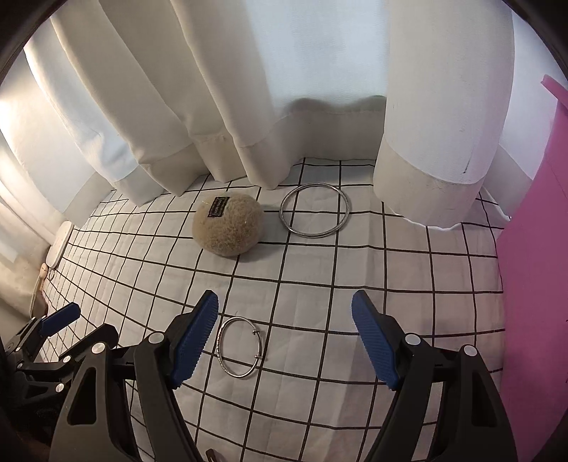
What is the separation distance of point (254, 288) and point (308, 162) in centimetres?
17.3

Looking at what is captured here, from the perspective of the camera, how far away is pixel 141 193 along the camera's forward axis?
29.4 centimetres

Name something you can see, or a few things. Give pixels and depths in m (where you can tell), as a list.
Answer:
- thin bangle [240, 347]
- pink board [533, 249]
- big bangle [315, 210]
- tan pouch [228, 226]: 0.192 m

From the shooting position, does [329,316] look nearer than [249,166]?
Yes

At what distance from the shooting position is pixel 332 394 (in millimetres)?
135

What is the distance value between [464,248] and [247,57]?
0.890ft

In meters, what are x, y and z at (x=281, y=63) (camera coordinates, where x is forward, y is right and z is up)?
(0.161, -0.003, 0.174)

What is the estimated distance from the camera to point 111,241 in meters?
0.289

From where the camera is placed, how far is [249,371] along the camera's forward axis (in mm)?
154

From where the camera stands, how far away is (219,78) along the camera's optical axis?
0.134m

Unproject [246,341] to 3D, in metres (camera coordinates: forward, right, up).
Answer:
(0.173, -0.033, -0.086)

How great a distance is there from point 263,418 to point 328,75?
316 mm

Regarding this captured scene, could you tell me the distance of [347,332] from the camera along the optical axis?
6.24 inches

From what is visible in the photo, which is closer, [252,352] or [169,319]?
[252,352]

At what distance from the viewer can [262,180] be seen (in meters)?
0.245

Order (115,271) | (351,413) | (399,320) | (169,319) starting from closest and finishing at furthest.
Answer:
(351,413) < (399,320) < (169,319) < (115,271)

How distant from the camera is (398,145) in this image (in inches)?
5.77

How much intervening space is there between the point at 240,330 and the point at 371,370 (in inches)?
4.55
